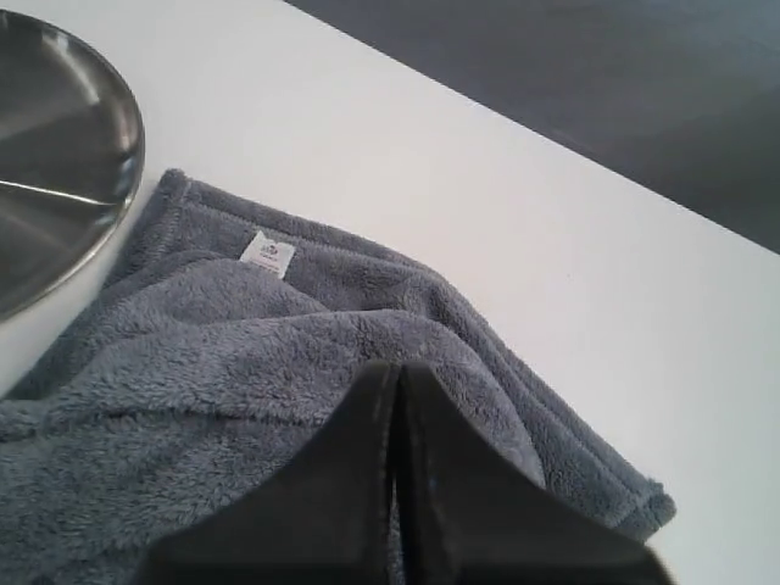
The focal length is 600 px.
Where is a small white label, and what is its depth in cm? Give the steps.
Pixel: (266, 255)
Edges: (248, 245), (289, 263)
Size in pixels = sqrt((289 - 248)^2 + (263 - 245)^2) = 45 px
Actual size: about 2.8 cm
Depth = focal length * actual size / size in pixels = 600 * 2.8 / 45 = 37.3 cm
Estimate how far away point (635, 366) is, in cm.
40.8
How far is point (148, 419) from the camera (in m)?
0.221
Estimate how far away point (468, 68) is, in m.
1.039
